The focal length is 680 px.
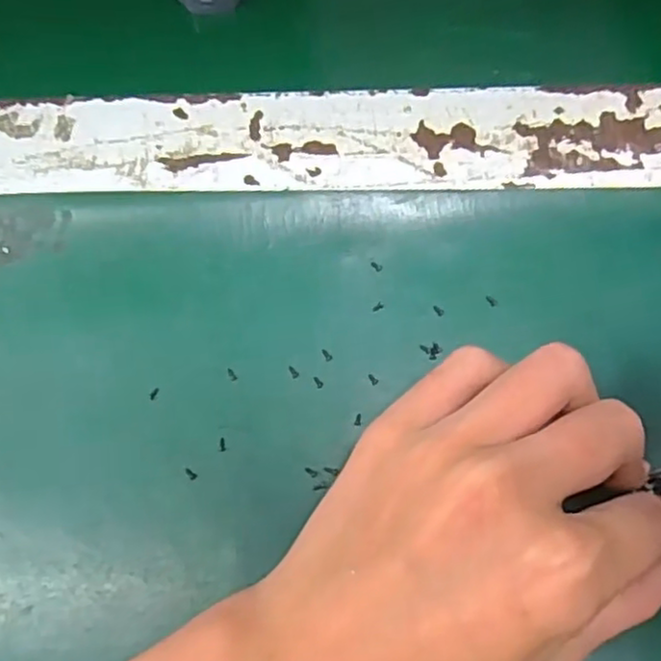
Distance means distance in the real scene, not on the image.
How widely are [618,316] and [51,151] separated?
0.745 ft

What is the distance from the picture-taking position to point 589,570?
0.15 m

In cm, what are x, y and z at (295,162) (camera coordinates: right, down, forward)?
(-1.4, -6.6, 26.7)

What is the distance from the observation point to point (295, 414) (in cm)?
23.7

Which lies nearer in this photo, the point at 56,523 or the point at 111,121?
the point at 56,523

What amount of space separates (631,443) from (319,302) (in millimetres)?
115

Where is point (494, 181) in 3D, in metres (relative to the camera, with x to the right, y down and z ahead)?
(0.064, -0.059, 0.265)

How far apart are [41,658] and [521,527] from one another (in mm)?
157

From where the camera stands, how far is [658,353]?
0.810ft

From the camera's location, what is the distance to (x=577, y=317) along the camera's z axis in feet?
0.82

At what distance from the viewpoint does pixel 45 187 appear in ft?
0.87

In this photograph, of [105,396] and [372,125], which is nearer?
[105,396]

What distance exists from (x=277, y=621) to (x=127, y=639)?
66mm

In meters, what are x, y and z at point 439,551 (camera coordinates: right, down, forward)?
(0.026, 0.052, 0.160)

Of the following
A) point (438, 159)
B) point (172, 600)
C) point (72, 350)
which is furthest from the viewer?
point (438, 159)

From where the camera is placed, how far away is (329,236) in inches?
10.00

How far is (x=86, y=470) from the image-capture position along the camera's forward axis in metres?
0.23

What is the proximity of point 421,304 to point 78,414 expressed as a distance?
12.7cm

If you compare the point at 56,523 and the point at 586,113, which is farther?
the point at 586,113

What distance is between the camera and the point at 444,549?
0.524 ft

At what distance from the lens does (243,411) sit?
0.24 m

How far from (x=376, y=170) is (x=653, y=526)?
16.0 cm

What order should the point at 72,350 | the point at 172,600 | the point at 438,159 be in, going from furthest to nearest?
the point at 438,159, the point at 72,350, the point at 172,600
